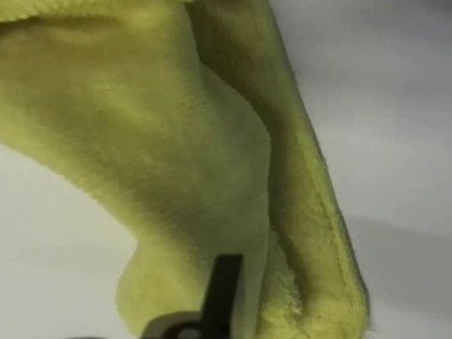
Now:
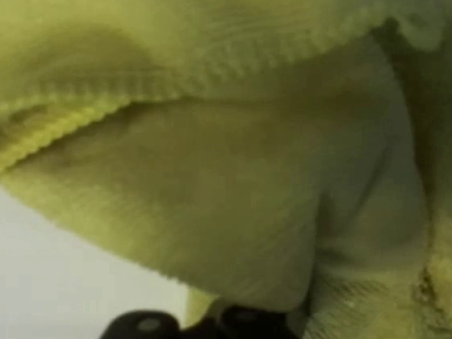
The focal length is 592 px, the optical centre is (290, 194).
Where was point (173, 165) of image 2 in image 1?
[20, 65]
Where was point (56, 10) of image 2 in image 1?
out of view
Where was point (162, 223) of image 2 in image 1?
[8, 105]
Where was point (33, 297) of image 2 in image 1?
out of view
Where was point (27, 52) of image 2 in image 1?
out of view
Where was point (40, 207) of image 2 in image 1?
out of view
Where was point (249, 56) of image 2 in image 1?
out of view
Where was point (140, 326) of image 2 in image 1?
on the gripper
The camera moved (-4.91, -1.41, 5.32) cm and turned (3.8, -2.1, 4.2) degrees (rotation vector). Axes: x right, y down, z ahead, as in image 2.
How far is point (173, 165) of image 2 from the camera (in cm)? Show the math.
In image 1: (20, 65)
Lens distortion: small
Without the rotation = (20, 65) rotated by (-3.8, 2.1, -4.2) degrees = (42, 126)
Disparity in x = 42 − 173 = -131 px
Pixels from centre = 42 − 290 = -248 px
Depth = (focal length × move right − pixels from centre × move ahead) / disparity = (592 × (-4.91) − (-248) × 5.32) / (-131) = (-2906.72 − (-1319.36)) / (-131) = -1587.36 / (-131) = 12.1 cm
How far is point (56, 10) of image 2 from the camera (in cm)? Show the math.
In image 1: out of view, so can't triangulate
Depth by eye ≈ 11.4 cm
